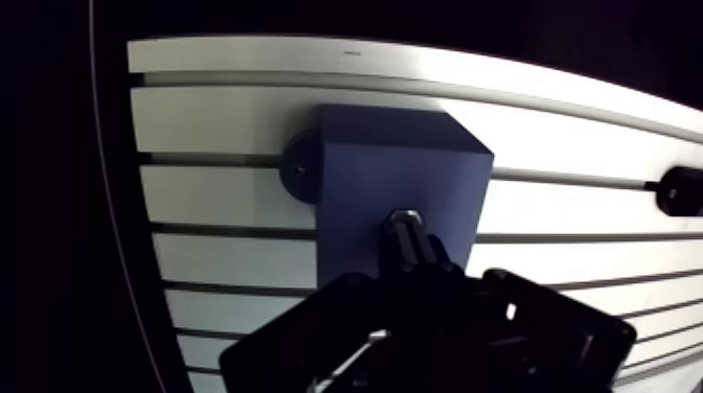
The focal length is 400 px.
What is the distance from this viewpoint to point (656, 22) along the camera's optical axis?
0.654ft

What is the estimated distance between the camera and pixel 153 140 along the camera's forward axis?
0.739ft

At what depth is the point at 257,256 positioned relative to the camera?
26.8cm

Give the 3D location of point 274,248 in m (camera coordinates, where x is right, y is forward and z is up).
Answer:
(-0.041, 0.266, -0.032)

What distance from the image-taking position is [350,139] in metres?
0.166

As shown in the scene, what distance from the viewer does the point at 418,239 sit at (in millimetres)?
159

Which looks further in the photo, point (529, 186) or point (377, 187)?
point (529, 186)

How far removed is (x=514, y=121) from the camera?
232mm

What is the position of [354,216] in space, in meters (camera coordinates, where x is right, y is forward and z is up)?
(0.008, 0.176, -0.007)

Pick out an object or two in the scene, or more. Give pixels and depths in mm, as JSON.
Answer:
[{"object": "blue block", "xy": [398, 172], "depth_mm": 167}, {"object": "slotted table", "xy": [230, 114], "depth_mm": 222}, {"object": "metal bolt", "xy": [405, 229], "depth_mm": 167}]

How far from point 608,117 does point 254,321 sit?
0.308 metres

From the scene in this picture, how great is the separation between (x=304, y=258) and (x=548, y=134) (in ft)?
0.607

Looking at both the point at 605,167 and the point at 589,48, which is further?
the point at 605,167

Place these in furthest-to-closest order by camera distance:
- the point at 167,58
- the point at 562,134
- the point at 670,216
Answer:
the point at 670,216
the point at 562,134
the point at 167,58

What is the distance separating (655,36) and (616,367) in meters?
0.252

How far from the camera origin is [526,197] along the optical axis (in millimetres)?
257

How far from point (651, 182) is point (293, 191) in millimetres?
296

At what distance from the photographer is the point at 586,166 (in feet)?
0.816
